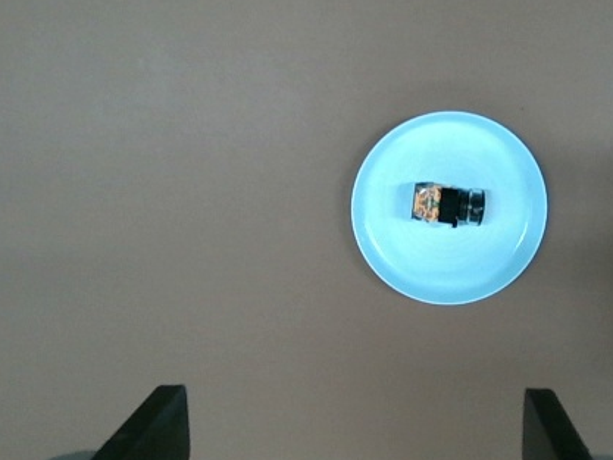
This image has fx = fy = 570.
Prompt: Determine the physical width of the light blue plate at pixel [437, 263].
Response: 18.7 cm or so.

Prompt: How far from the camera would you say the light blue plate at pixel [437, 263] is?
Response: Somewhere near 56.4 cm.

